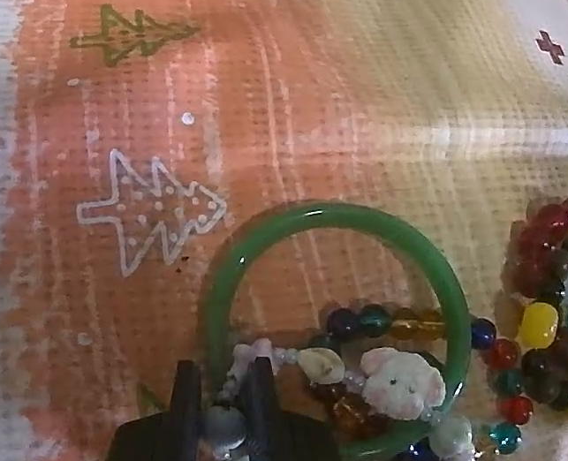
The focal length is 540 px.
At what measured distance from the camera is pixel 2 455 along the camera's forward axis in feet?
0.348

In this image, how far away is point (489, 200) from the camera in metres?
0.180

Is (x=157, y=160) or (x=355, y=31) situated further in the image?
(x=355, y=31)

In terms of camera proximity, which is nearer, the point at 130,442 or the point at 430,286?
the point at 130,442

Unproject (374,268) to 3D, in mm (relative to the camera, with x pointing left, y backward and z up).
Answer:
(-27, -159, -11)

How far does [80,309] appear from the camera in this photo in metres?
0.129

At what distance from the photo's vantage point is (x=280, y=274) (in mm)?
150

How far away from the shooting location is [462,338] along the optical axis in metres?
0.145

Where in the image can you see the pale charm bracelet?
(398, 384)

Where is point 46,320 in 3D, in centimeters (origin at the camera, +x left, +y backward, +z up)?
(5.9, -12.5, -2.2)

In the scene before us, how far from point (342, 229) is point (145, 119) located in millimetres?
67

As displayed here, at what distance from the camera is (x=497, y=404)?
152 mm

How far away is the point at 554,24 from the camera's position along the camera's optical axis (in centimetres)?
24.4

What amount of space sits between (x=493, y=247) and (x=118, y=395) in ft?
0.413

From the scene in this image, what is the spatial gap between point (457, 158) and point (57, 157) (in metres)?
0.131

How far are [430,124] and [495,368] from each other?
0.279 feet

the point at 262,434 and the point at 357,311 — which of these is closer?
the point at 262,434

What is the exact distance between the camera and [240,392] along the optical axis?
12.0 cm
